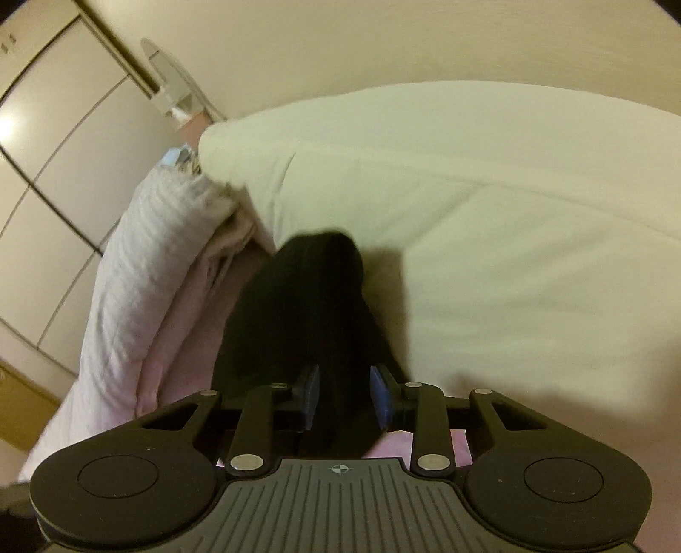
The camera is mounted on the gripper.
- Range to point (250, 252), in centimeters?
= 55
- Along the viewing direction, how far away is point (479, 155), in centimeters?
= 15
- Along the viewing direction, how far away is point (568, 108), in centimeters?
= 10
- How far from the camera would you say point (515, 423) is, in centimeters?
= 7
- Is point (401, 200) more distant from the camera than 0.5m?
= no
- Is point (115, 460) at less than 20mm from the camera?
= no
